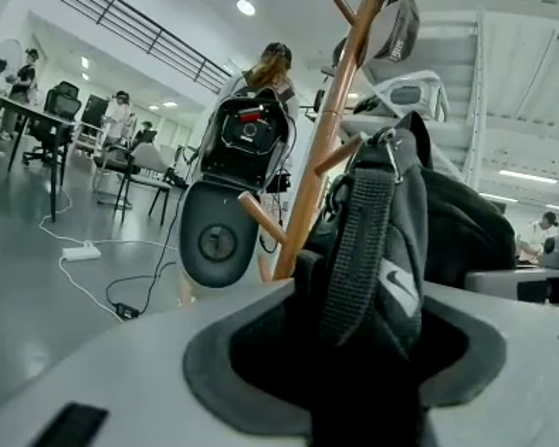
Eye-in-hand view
- Looking at this photo, what's the depth of pixel <393, 270>?
- About 83 mm
- Estimate depth: the coat rack located at <339, 98>.
- About 273 mm
- distance from camera to pixel <246, 298>?
- About 97 mm
- please estimate depth for pixel <166, 325>
- About 78 mm
- Which has the lower depth value, pixel <410, 98> or pixel <510, 240>?
- Pixel <510, 240>
- Pixel <156, 295> — depth?
- About 1251 mm
- Depth estimate for pixel <474, 301>, please.
- About 62 mm
- How far would I have to move to get from pixel <393, 270> to the coat rack located at <339, 98> in a straight line?
- About 283 mm
